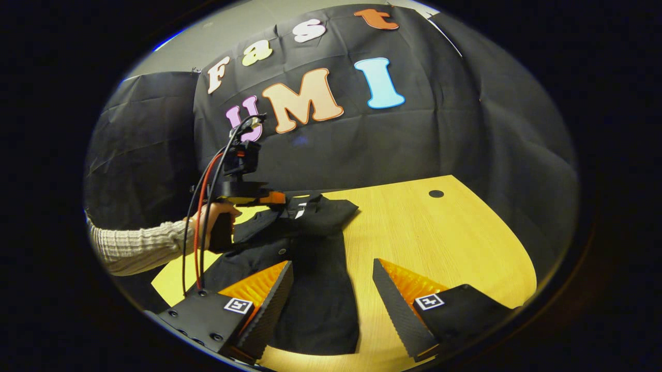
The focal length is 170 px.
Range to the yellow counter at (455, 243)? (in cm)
Approximately 28.0 centimetres.
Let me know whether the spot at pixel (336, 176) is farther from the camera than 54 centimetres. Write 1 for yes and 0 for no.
1
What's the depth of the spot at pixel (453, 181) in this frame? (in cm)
Approximately 51.7 centimetres.
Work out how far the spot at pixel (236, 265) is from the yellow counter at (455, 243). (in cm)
Approximately 52.2 centimetres.
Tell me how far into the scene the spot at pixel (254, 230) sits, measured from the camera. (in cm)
Approximately 46.3 centimetres.
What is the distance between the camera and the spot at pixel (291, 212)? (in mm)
Approximately 590 millimetres.
